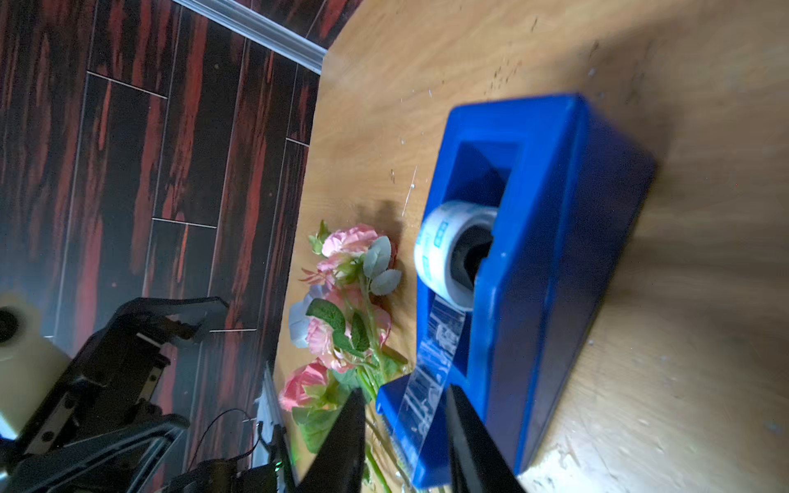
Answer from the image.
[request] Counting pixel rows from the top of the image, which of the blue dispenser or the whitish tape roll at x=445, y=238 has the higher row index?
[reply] The whitish tape roll.
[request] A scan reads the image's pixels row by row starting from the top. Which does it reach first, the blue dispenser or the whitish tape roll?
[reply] The blue dispenser.
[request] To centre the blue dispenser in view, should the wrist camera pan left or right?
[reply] Right.
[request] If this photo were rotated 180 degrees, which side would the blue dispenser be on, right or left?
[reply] Left.
